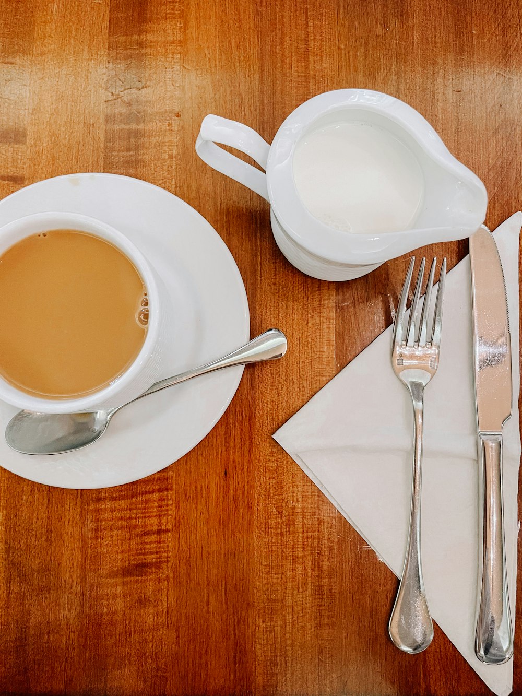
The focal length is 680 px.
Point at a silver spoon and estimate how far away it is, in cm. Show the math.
Position in the image: (95, 422)
Edge pixels: (12, 447), (285, 339)
Apparent size = √((285 - 12)² + (447 - 339)²) = 294 px
Actual size ≈ 13.2 cm
Depth = focal length × actual size / apparent size = 680 × 13.2 / 294 = 30.5 cm
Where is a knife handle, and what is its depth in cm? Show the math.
Position in the image: (494, 564)
Edge pixels: (491, 435), (494, 662)
Apparent size = √((494 - 491)² + (662 - 435)²) = 227 px
Actual size ≈ 10.7 cm
Depth = focal length × actual size / apparent size = 680 × 10.7 / 227 = 32.1 cm
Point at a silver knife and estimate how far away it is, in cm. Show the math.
Position in the image: (490, 443)
Edge pixels: (483, 227), (494, 662)
Apparent size = √((494 - 483)² + (662 - 227)²) = 435 px
Actual size ≈ 21.0 cm
Depth = focal length × actual size / apparent size = 680 × 21.0 / 435 = 32.8 cm
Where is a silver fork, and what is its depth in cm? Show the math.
Position in the image: (416, 379)
Edge pixels: (411, 652), (425, 259)
Apparent size = √((425 - 411)² + (652 - 259)²) = 393 px
Actual size ≈ 18.8 cm
Depth = focal length × actual size / apparent size = 680 × 18.8 / 393 = 32.5 cm
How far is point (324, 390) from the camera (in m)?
0.333
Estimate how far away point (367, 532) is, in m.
0.329
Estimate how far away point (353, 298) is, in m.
0.340
